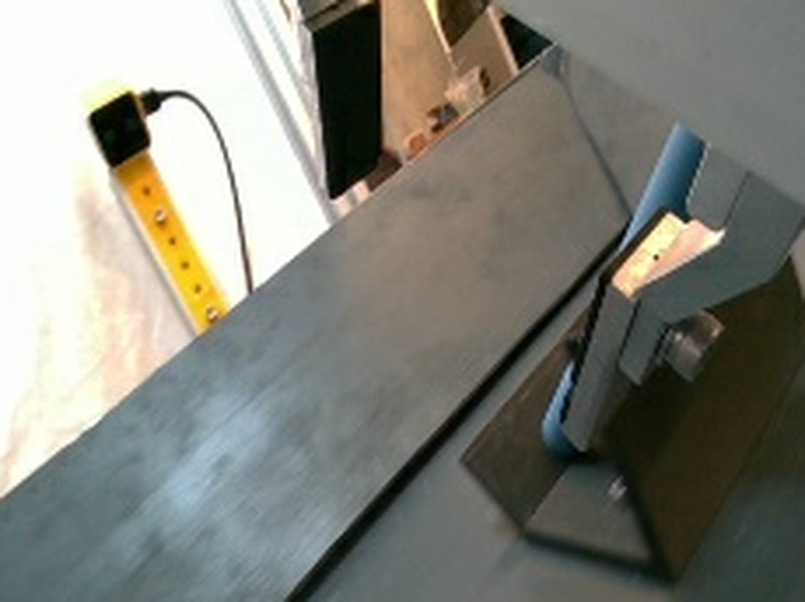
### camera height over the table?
0.13 m

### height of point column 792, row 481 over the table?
0.00 m

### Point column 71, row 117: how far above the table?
0.33 m

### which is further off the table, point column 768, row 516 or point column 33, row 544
point column 33, row 544

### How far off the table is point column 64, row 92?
0.35 m

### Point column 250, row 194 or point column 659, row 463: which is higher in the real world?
point column 250, row 194

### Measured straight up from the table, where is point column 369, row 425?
0.04 m

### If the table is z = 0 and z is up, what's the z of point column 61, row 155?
0.31 m

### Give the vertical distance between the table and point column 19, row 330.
0.23 m

